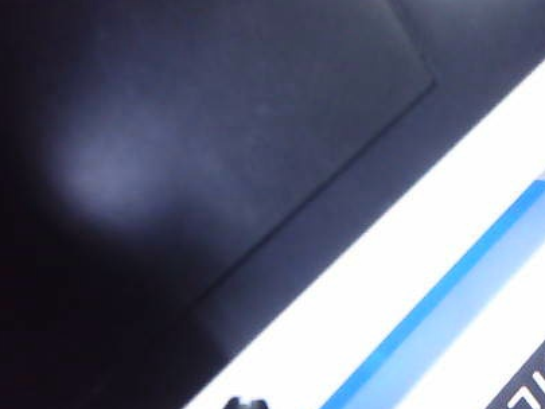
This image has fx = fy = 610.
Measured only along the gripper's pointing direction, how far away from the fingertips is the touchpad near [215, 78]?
15 millimeters.
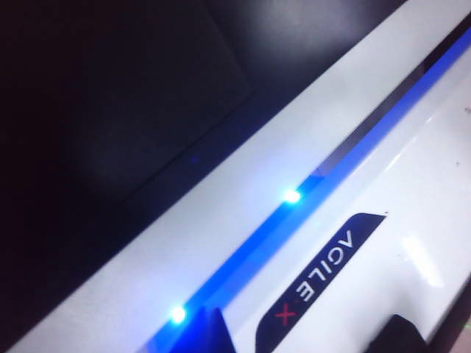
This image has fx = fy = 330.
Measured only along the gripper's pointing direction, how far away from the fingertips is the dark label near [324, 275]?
117 millimeters.
